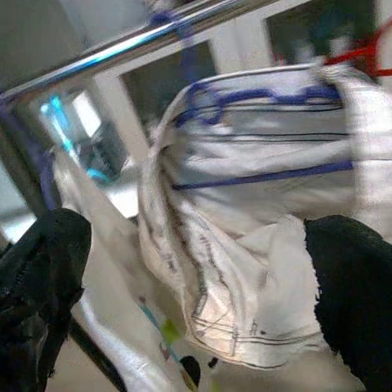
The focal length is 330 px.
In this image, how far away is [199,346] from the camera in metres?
0.410

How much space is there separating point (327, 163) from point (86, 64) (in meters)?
0.223

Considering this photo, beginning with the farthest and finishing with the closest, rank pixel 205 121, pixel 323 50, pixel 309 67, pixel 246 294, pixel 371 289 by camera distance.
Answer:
pixel 323 50 → pixel 246 294 → pixel 205 121 → pixel 309 67 → pixel 371 289

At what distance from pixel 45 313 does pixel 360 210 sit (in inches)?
7.73

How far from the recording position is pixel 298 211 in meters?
0.340

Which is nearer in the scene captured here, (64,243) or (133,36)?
(64,243)

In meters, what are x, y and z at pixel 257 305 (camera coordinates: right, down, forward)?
(0.073, 0.130, 0.400)

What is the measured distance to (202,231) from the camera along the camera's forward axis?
0.407 metres

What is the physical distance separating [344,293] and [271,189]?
0.243 m

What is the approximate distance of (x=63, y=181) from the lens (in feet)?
1.280

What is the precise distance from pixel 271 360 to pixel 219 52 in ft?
2.143

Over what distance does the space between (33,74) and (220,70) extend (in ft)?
1.873

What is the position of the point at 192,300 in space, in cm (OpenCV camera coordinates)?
(-0.4, 13.6, 43.2)

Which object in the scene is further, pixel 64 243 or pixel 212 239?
pixel 212 239

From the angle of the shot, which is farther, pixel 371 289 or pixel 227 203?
pixel 227 203

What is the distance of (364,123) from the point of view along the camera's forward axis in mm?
200

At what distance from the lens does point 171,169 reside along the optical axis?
0.369 m

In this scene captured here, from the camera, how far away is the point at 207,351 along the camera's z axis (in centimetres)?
41.0

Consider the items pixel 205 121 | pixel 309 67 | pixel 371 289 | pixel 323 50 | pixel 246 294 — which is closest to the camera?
pixel 371 289

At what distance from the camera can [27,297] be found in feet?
0.206

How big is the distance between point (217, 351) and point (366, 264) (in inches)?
14.58

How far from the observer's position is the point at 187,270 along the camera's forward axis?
0.422 meters

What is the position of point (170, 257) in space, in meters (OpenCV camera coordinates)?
(-0.032, 0.075, 0.401)
